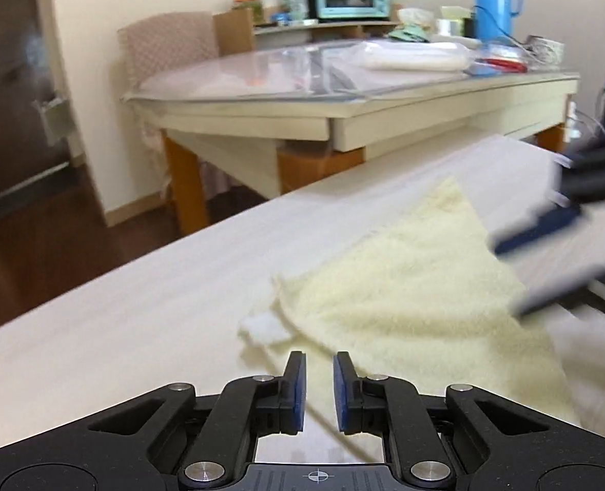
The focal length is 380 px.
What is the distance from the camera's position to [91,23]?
4.098ft

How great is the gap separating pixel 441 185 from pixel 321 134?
139 mm

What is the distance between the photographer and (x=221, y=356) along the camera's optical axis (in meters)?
0.224

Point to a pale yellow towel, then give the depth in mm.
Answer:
[419,299], 243 mm

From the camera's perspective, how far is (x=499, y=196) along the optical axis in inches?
14.10

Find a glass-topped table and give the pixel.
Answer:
(368, 83)

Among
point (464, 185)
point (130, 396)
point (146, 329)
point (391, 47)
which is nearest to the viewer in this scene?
point (130, 396)

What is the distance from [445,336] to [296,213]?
0.195 m

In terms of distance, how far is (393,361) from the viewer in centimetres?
20.5

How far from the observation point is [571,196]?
135 mm

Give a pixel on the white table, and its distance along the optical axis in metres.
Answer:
(111,329), 0.251 metres

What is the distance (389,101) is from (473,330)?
29.1 cm

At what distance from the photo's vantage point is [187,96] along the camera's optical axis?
482mm

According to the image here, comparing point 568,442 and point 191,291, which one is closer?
point 568,442

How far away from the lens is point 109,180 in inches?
64.33

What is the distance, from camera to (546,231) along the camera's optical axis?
0.142 meters

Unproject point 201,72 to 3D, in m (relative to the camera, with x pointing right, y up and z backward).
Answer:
(-0.202, 0.347, -0.695)

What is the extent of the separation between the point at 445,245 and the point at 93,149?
168.8 cm

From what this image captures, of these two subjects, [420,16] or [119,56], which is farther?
[119,56]

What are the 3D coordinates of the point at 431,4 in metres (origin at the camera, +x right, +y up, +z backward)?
(0.569, 1.106, -1.426)
